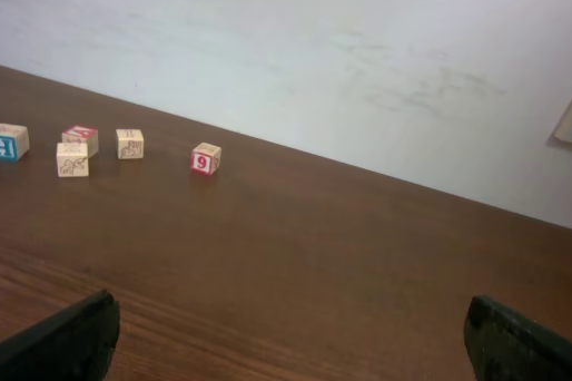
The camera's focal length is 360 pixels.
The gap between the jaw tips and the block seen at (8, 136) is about 0.450m.
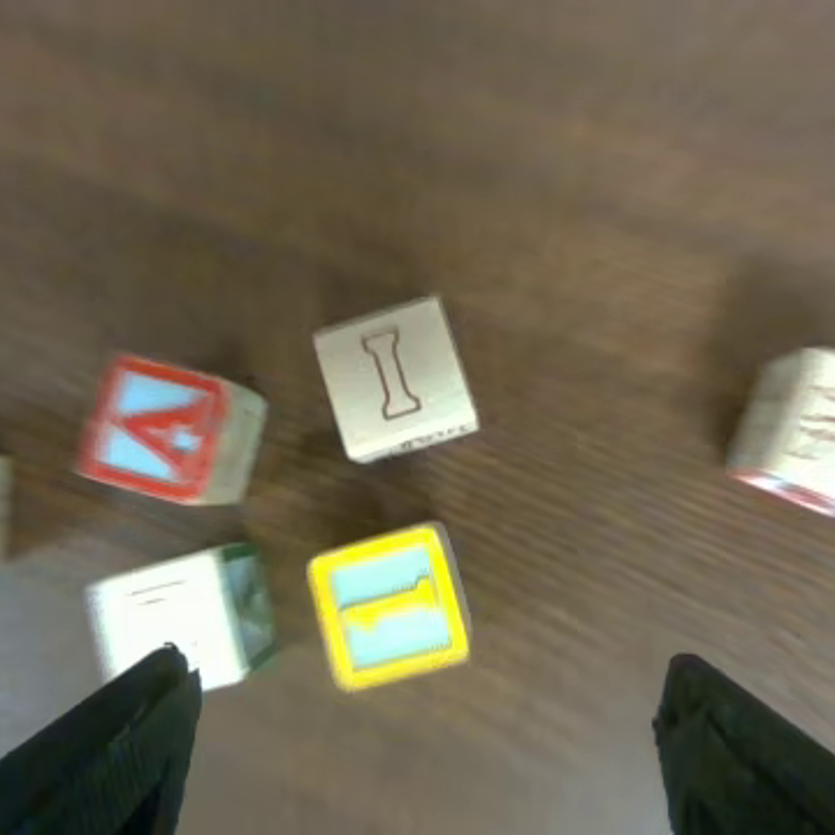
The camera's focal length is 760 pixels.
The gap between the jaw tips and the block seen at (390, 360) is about 0.090m.
